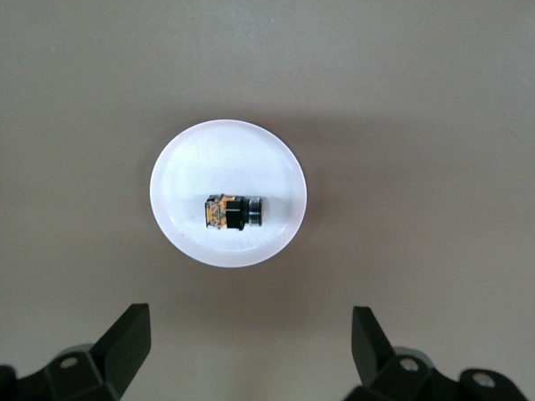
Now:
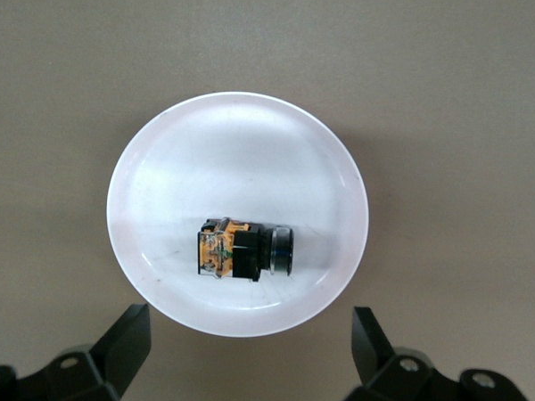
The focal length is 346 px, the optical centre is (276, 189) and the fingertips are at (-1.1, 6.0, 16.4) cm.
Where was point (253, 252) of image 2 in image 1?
[238, 212]
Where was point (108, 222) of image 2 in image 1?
[150, 200]
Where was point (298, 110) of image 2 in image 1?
[260, 129]
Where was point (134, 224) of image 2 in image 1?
[165, 200]
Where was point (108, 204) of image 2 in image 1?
[150, 189]
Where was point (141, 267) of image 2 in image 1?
[171, 227]
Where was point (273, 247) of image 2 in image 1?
[249, 209]
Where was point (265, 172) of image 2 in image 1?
[243, 164]
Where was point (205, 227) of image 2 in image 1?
[209, 199]
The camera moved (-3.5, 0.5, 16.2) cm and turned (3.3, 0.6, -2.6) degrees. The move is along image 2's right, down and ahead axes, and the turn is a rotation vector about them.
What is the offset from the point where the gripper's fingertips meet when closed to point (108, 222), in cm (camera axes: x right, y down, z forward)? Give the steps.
In image 1: (150, 200)
Lens distortion: small
Corrected for the turn = (150, 200) rotated by (-3.3, -0.6, 2.6) degrees = (145, 214)
Disparity in x = 145 - 108 = 37 px
Pixels from centre = 145 - 276 = -131 px
Depth = (focal length × move right - pixels from centre × move ahead) / disparity = (346 × (-3.5) - (-131) × 16.2) / 37 = (-1211 - (-2122.2)) / 37 = 911.2 / 37 = 24.6 cm
Right of the camera ≈ -12.1 cm
Down from the camera ≈ 2.4 cm
Offset = (right, down, depth) - fingertips = (-12.1, 2.4, 24.6) - (-1.1, 6.0, 16.4) = (-11.0, -3.6, 8.2) cm
Between the fingers? no
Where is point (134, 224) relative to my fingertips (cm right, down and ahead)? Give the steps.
In image 1: (165, 200)
Lens distortion: small
Corrected for the turn = (165, 200) rotated by (-3.3, -0.6, 2.6) degrees = (160, 215)
Disparity in x = 160 - 134 = 26 px
Pixels from centre = 160 - 276 = -116 px
Depth = (focal length × move right - pixels from centre × move ahead) / disparity = (346 × (-3.5) - (-116) × 16.2) / 26 = (-1211 - (-1879.2)) / 26 = 668.2 / 26 = 25.7 cm
Right of the camera = (x - centre x) × depth / focal length = (134 - 276) × 25.7 / 346 = -10.5 cm
Down from the camera = (y - centre y) × depth / focal length = (224 - 189) × 25.7 / 346 = 2.6 cm
Offset = (right, down, depth) - fingertips = (-10.5, 2.6, 25.7) - (-1.1, 6.0, 16.4) = (-9.4, -3.4, 9.3) cm
Between the fingers? no
